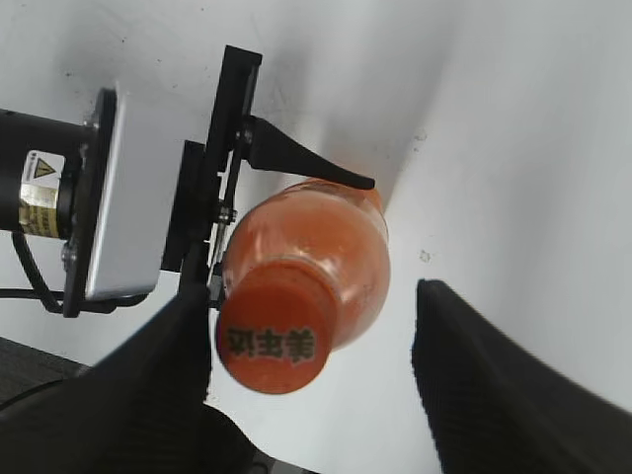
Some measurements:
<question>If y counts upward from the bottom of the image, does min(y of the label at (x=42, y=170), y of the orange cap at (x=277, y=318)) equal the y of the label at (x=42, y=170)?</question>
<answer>no</answer>
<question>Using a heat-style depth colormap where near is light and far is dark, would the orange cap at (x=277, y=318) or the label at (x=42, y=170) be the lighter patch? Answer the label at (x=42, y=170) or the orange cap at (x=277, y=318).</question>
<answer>the orange cap</answer>
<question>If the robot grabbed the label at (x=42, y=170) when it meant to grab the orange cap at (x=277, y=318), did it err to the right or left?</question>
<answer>left</answer>
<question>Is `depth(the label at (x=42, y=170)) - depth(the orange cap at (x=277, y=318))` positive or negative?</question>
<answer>positive</answer>
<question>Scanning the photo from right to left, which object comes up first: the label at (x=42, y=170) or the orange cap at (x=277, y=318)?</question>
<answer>the orange cap</answer>
